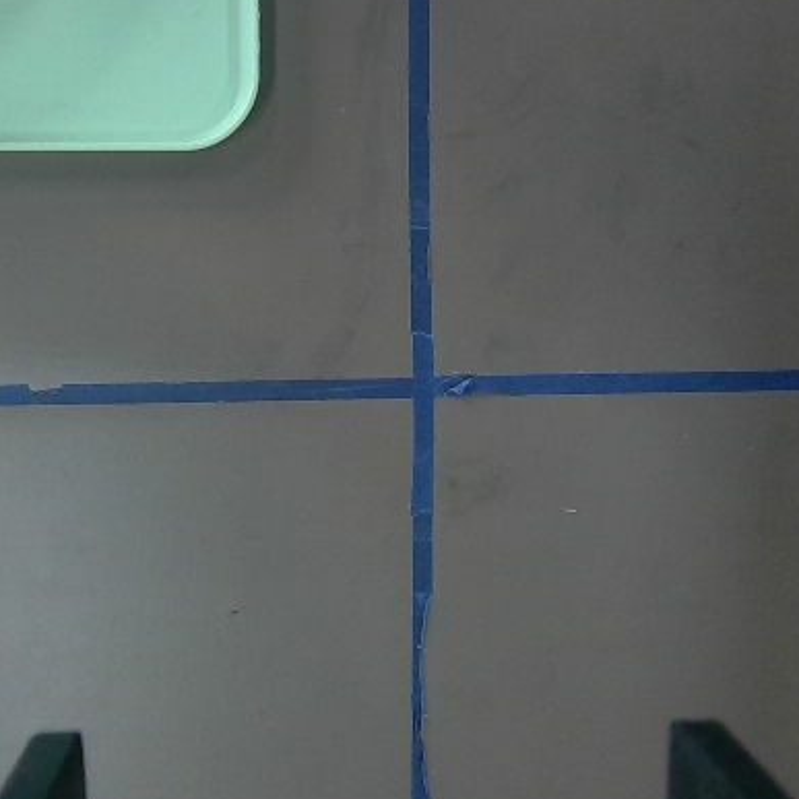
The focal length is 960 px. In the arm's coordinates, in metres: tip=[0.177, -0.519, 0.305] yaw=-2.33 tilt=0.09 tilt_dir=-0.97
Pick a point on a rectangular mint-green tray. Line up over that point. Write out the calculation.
Rectangular mint-green tray: at (62, 27)
Spot straight below the gripper: (319, 515)
Error right in the image ≈ -0.113 m
Error up in the image ≈ 0.231 m
Image right, in the arm's axes = (cos(yaw), sin(yaw)) = (cos(-2.33), sin(-2.33)) = (-0.688, -0.725)
Image up, in the arm's axes = (-sin(yaw), cos(yaw)) = (0.725, -0.688)
Move = error right × image right + error up × image up = -0.113 × (-0.688, -0.725) + 0.231 × (0.725, -0.688) = (0.245, -0.077) m
New position = tip + move = (0.177, -0.519) + (0.245, -0.077) = (0.422, -0.596) m
Distance to move = √(0.245² + (-0.077)²) = 0.257 m
Lined up before moving (within 0.02 m)? 0.257 ≥ 0.02, so no
